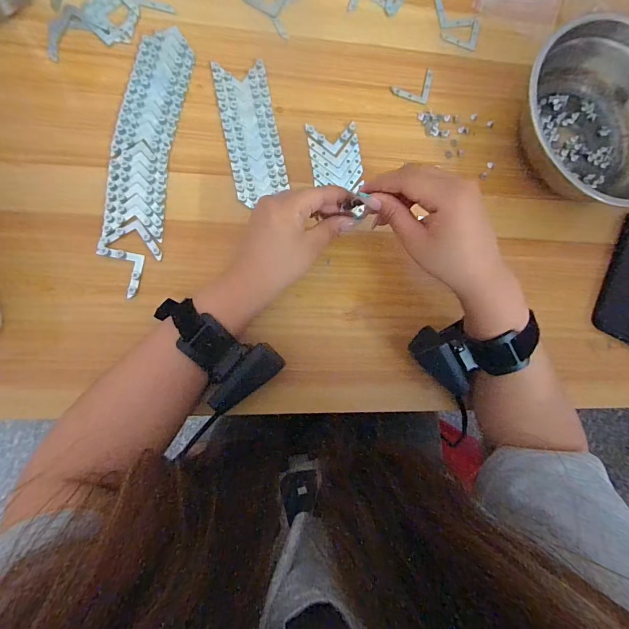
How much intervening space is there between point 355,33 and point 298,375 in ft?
1.21

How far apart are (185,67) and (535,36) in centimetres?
37.9

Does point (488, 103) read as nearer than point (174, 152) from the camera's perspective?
No

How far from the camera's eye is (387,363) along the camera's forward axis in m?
0.38

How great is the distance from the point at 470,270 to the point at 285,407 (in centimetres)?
19.7

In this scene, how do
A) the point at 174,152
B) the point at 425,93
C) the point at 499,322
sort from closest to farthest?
the point at 499,322, the point at 174,152, the point at 425,93

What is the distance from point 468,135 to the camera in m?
0.42

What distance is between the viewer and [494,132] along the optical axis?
1.386ft

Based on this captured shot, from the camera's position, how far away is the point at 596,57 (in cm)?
39.1

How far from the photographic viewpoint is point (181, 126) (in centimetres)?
37.6

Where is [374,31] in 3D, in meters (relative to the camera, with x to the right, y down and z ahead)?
(0.065, -0.306, 0.413)

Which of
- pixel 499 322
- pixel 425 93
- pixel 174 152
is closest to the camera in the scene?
pixel 499 322

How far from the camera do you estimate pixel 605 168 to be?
0.44m

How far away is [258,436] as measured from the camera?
1.099ft

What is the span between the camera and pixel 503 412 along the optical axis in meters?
0.34

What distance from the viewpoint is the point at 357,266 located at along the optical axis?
1.308 ft

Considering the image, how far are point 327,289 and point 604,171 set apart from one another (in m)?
0.35

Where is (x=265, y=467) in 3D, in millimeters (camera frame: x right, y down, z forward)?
(-41, 129, 322)

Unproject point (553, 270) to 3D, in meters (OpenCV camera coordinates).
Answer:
(0.265, -0.049, 0.423)

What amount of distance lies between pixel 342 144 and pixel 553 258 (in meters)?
0.27

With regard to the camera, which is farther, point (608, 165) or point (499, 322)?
point (608, 165)

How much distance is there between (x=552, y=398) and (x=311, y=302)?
233 mm

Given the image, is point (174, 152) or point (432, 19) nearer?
point (174, 152)
